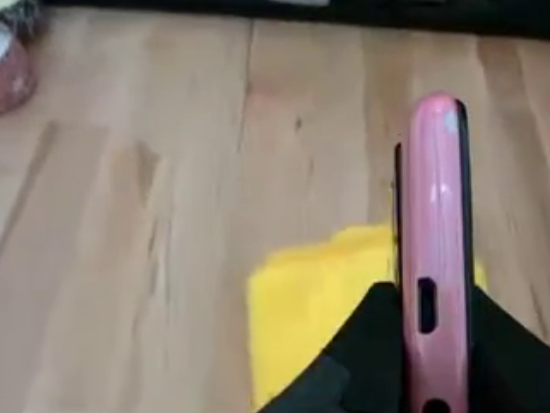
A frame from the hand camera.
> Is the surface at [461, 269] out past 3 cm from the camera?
yes
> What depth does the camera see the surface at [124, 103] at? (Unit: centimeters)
42.2 cm
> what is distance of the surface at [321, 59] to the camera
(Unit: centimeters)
44.5 cm
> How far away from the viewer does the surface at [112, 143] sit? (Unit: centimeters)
40.0 cm
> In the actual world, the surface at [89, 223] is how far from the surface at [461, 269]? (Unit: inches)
12.4 in
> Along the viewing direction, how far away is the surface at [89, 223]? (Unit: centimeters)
36.4 cm
